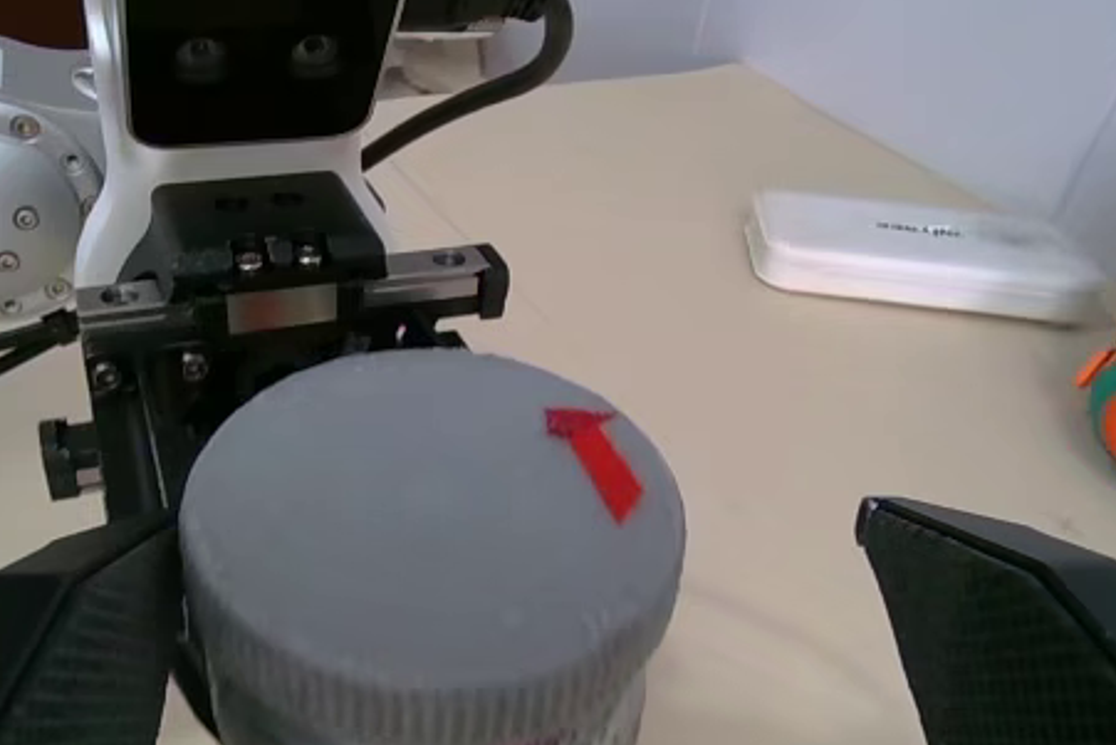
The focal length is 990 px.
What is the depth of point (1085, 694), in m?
0.07
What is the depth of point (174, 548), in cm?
9.1
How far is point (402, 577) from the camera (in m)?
0.09
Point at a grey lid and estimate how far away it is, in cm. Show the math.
Pixel: (414, 575)
Opposite edges: (184, 550), (681, 550)
Size in pixels = 681 − 184 = 497 px
True size ≈ 4.6 cm
Distance from the camera = focal length × true size / size in pixels = 990 × 4.6 / 497 = 9.2 cm
